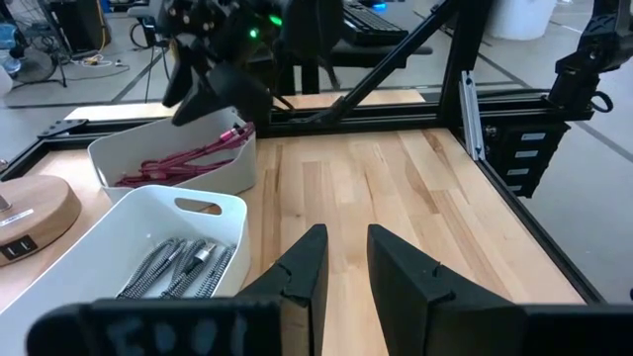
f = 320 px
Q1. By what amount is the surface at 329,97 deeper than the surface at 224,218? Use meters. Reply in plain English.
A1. Subtracting the depth of the surface at 224,218 from that of the surface at 329,97 gives 0.33 m.

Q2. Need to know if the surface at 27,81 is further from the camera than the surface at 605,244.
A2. yes

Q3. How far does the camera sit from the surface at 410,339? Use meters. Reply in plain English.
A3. In this image, the depth of the surface at 410,339 is roughly 0.07 m.

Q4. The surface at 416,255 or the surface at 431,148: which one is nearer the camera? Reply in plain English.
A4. The surface at 416,255 and the surface at 431,148 differ in depth, and the closer of them is the surface at 416,255.

